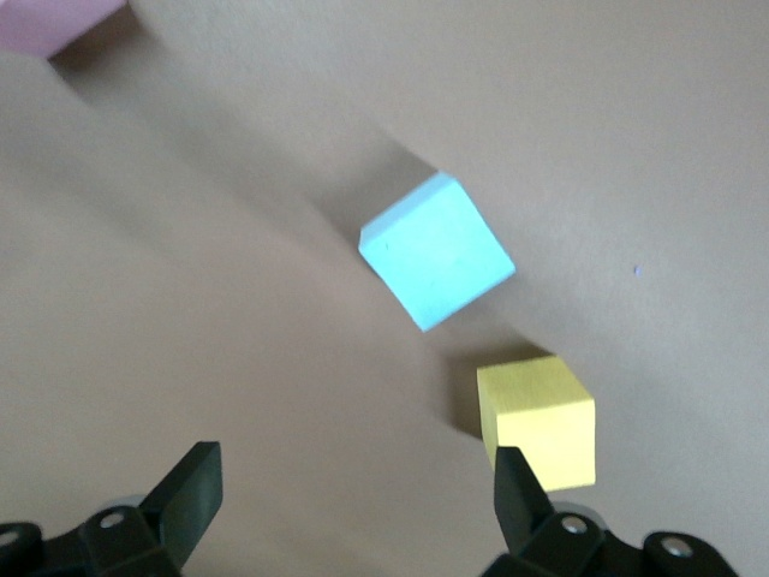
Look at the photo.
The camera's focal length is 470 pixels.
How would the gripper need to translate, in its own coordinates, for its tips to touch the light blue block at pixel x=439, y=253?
Right: 3.7 cm, up: 7.6 cm and forward: 8.6 cm.
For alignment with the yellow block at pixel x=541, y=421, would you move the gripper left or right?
Right.
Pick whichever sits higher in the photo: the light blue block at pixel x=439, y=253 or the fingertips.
The light blue block at pixel x=439, y=253.
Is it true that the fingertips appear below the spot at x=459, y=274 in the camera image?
Yes.
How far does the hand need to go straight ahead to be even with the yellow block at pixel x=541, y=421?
11.2 cm.
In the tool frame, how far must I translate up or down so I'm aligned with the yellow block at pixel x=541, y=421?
Down: 2.4 cm.
